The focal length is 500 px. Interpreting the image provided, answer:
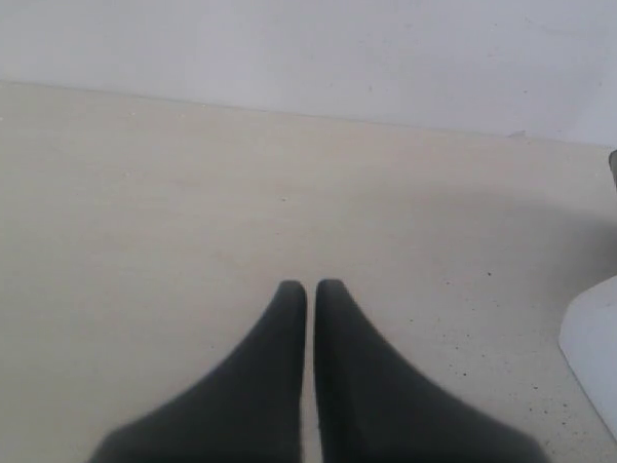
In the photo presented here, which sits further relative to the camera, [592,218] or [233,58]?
[233,58]

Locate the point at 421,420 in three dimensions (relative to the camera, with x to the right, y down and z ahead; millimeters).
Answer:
(13, 22, 62)

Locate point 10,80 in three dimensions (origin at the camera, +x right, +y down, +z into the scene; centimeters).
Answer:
(-38.0, -19.3, 64.8)

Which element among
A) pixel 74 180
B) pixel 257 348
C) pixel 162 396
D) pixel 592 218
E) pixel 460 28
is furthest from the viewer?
pixel 460 28

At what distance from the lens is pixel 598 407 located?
339 mm

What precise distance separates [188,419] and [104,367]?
291 millimetres

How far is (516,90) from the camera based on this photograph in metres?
0.659

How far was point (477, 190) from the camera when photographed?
0.566 meters

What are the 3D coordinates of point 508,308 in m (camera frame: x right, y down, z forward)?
(0.161, 0.062, 0.411)

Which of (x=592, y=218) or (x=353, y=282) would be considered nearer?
(x=353, y=282)

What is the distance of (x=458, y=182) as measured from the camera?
576 millimetres

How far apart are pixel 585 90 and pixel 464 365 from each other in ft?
1.588

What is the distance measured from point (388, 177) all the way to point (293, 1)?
0.777 feet

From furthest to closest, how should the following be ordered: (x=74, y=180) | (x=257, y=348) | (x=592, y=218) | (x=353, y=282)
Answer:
(x=592, y=218)
(x=74, y=180)
(x=353, y=282)
(x=257, y=348)

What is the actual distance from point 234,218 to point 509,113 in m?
0.429

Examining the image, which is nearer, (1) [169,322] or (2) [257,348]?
(2) [257,348]

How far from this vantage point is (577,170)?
641 millimetres

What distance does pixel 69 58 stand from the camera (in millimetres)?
628

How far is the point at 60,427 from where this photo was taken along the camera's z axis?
28.9cm

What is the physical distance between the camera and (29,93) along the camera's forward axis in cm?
62.6

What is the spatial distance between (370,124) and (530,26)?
0.742 feet

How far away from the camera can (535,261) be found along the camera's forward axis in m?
0.469

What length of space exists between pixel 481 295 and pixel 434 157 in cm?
24.6
